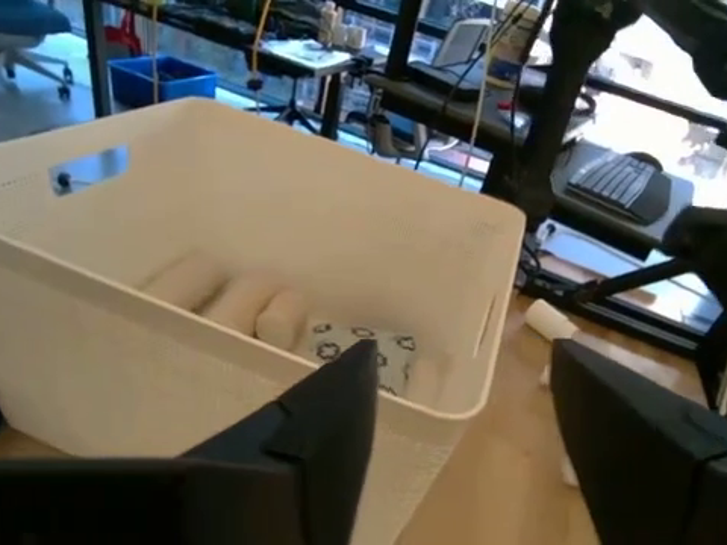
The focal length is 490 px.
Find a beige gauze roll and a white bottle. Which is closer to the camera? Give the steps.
Beige gauze roll: at (280, 323), depth ≈ 52.1 cm
White bottle: at (509, 53), depth ≈ 124.8 cm
Depths: 52.1 < 124.8
Closer to the camera: beige gauze roll
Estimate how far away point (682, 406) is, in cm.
7.1
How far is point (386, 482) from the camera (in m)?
0.29
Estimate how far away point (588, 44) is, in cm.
59.3
